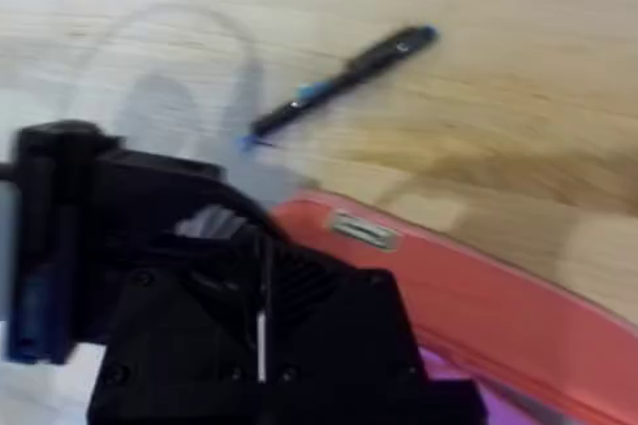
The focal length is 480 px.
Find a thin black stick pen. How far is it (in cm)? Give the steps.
Position in the image: (412, 40)
Edge pixels: (251, 131), (432, 27)
Apparent size = sqrt((432 - 251)^2 + (131 - 27)^2) = 209 px
True size ≈ 12.6 cm
Depth = focal length * true size / apparent size = 480 * 12.6 / 209 = 28.9 cm
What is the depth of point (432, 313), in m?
0.24
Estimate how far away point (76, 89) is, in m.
0.38
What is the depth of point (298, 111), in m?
0.31
